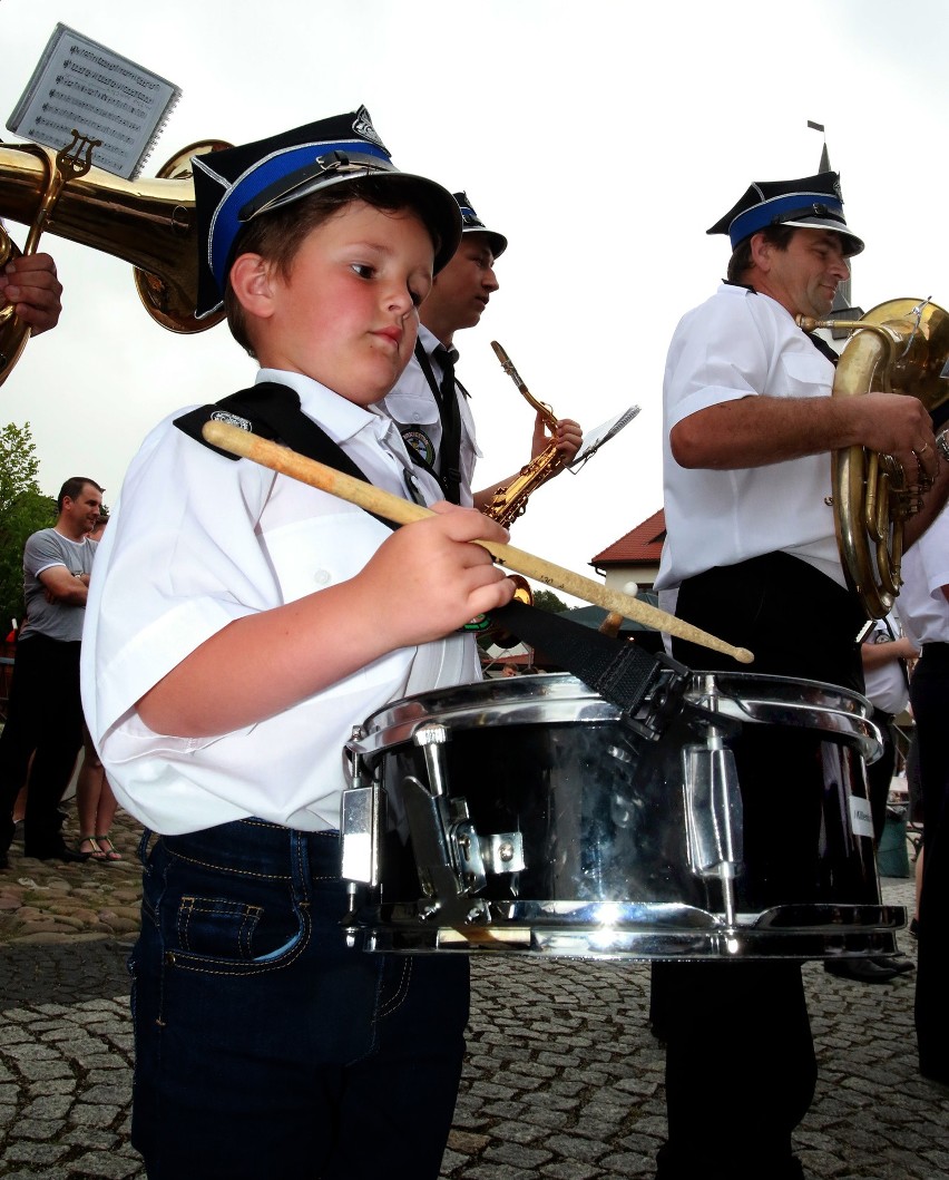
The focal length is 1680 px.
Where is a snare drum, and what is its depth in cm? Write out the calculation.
Location: (616, 823)
Edges: (342, 823), (870, 828)
Span in the image = sqrt((870 - 342)^2 + (828 - 823)^2) = 528 px
Real span: about 35.5 cm
Distance from the camera = focal length * real span / span in the image = 1680 * 35.5 / 528 = 113.0 cm
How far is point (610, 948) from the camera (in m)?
1.087
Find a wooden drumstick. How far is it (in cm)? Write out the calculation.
Location: (414, 512)
Edges: (206, 426), (753, 657)
Span in the image = sqrt((753 - 206)^2 + (657 - 426)^2) = 594 px
Real span: about 37.9 cm
Distance from the camera = focal length * real span / span in the image = 1680 * 37.9 / 594 = 107.2 cm
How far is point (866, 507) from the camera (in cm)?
181.2
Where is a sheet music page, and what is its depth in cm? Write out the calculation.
Location: (95, 103)
Edges: (31, 78), (162, 127)
Span in the image = sqrt((162 - 31)^2 + (127 - 78)^2) = 140 px
Real span: about 17.9 cm
Distance from the camera = focal length * real span / span in the image = 1680 * 17.9 / 140 = 214.8 cm
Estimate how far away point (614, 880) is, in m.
1.113
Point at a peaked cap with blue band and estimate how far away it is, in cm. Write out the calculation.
Location: (295, 179)
Edges: (196, 207), (446, 188)
Span in the image = sqrt((446 - 196)^2 + (207 - 188)^2) = 251 px
Real span: about 20.3 cm
Distance from the camera = focal length * real span / span in the image = 1680 * 20.3 / 251 = 135.9 cm
